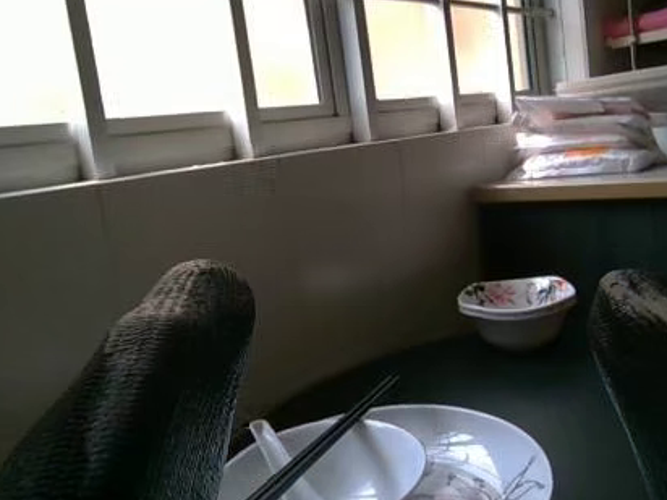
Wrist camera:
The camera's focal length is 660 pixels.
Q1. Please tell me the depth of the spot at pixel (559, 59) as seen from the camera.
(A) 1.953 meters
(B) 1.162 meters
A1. B

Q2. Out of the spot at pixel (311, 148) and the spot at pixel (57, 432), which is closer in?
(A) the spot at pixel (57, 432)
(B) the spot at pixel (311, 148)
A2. A

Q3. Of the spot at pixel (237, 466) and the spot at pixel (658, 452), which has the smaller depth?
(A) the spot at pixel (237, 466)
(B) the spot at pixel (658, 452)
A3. B

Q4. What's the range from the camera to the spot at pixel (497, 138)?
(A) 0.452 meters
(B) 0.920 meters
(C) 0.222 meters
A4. B

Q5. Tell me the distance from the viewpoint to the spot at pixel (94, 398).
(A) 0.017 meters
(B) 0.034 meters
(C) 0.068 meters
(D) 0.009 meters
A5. C

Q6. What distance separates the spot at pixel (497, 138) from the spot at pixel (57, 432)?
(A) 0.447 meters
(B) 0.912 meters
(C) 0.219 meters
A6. B

